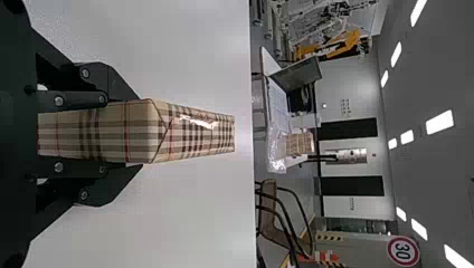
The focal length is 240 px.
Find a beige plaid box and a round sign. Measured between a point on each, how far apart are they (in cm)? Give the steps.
Beige plaid box: at (300, 142), depth: about 123.9 cm
Round sign: at (401, 248), depth: about 392.3 cm
Difference in the image plane: about 296.5 cm
Depth difference = 392.3 - 123.9 = 268.4 cm
Distance = sqrt(difference in the image plane^2 + depth difference^2) = sqrt(296.5^2 + 268.4^2) = 399.9 cm
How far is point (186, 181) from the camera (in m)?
0.32
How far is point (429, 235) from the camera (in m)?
5.45
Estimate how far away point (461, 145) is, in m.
3.79
